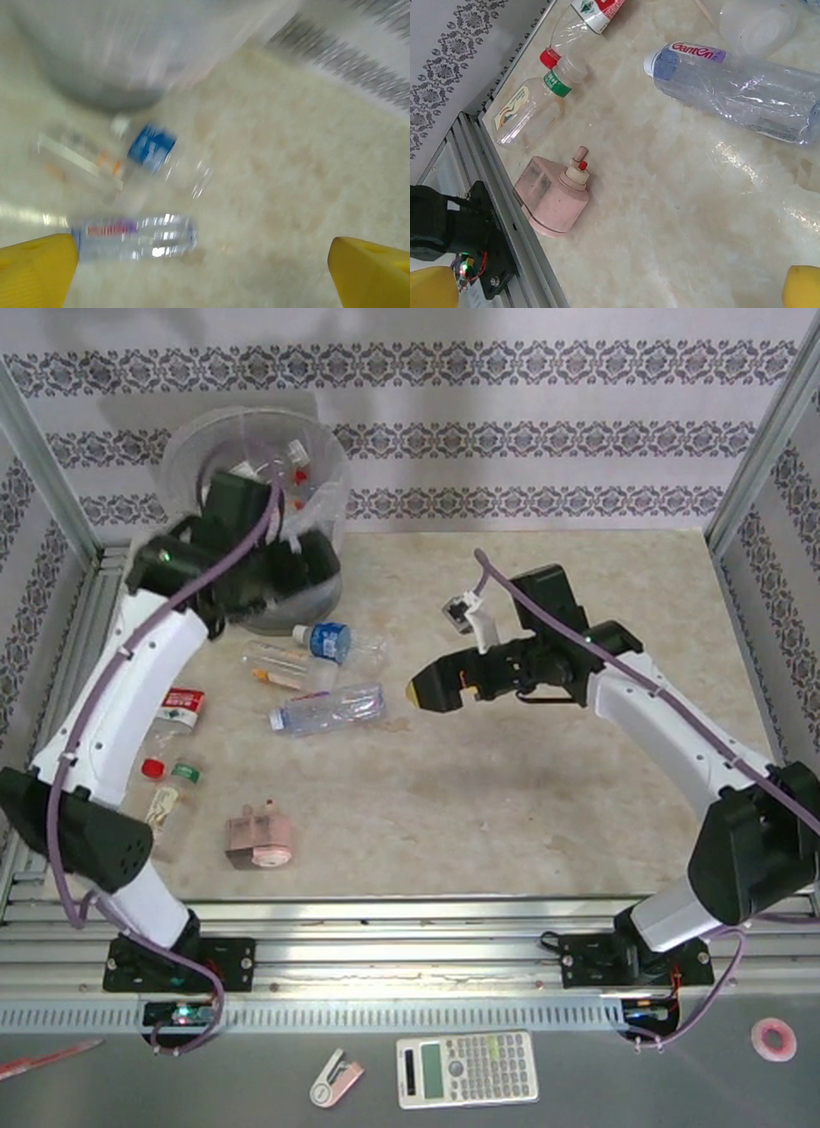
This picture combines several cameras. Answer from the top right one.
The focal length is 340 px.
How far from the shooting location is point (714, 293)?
284mm

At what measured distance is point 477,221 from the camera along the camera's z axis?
494 millimetres

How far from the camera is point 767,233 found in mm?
271

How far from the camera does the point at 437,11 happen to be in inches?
23.49

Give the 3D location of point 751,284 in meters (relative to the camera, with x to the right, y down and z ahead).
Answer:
(0.111, 0.106, 0.268)

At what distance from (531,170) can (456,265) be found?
0.901 ft

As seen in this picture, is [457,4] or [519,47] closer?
[457,4]

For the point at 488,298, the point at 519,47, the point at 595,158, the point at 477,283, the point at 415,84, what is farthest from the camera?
the point at 519,47

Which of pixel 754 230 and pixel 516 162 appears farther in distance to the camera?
pixel 516 162

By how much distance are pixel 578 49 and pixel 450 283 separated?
1.403 feet

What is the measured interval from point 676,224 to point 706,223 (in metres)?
0.03

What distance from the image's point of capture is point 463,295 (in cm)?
53.0

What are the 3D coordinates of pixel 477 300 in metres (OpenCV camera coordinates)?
(-0.210, 0.223, 0.504)

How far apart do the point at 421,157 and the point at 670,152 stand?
2.060 ft

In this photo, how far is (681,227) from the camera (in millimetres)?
321

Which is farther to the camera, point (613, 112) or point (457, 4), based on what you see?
point (457, 4)

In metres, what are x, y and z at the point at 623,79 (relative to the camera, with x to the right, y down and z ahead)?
(0.010, -0.095, 0.429)

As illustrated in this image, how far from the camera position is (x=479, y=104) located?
741 millimetres

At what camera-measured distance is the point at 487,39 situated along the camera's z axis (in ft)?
2.19

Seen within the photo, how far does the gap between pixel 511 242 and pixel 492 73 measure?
391 millimetres

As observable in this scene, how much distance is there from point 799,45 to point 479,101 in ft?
2.10

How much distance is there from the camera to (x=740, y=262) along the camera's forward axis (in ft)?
0.91

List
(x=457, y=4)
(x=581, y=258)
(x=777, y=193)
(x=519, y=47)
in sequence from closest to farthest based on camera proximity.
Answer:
(x=777, y=193) → (x=581, y=258) → (x=457, y=4) → (x=519, y=47)
